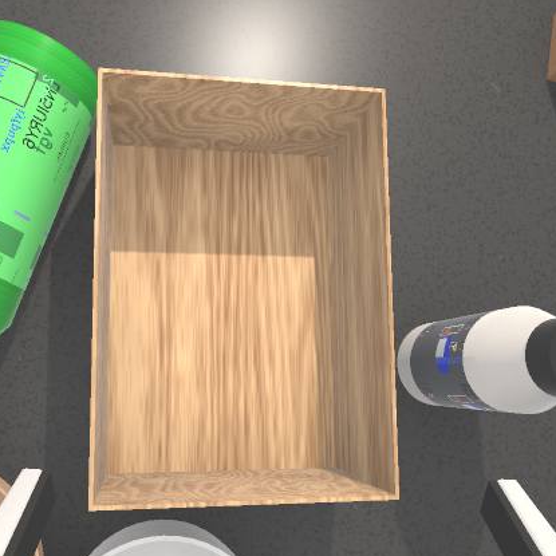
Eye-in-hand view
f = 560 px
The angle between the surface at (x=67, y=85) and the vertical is 47°.
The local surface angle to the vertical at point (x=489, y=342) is 23°.
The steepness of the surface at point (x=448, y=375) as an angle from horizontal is 90°.
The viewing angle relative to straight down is 17°.
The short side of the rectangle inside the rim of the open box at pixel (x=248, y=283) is 0.115 m.
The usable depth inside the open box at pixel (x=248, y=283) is 0.070 m.
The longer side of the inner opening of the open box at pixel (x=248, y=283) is 0.164 m.
